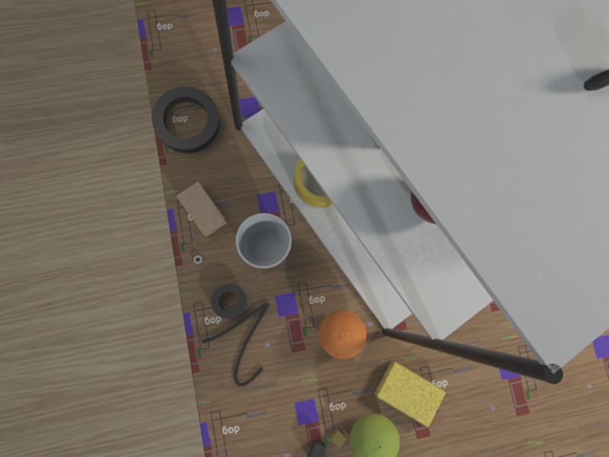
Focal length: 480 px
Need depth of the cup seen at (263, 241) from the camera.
about 832 mm
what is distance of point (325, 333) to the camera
about 762 mm
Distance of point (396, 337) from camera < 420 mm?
no
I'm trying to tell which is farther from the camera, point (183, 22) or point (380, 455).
point (183, 22)
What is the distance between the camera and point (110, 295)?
about 1541 mm
